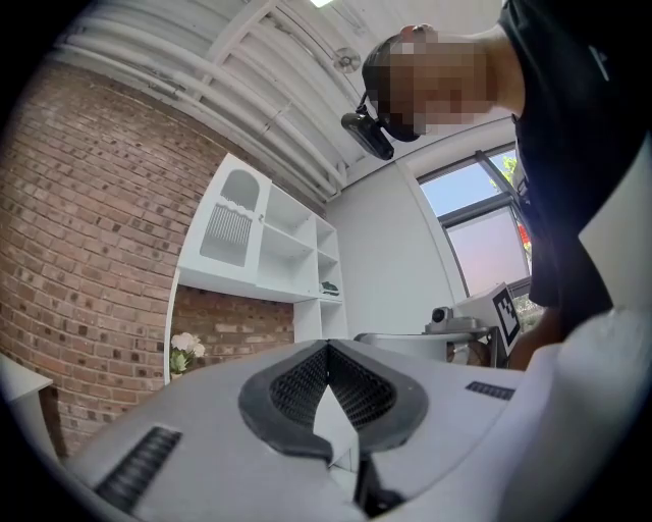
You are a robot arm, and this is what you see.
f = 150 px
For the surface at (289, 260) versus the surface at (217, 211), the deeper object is the surface at (289, 260).
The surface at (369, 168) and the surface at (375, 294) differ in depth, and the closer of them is the surface at (375, 294).
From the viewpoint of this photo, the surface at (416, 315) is 1098 mm away.
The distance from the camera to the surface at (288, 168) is 1471 mm.
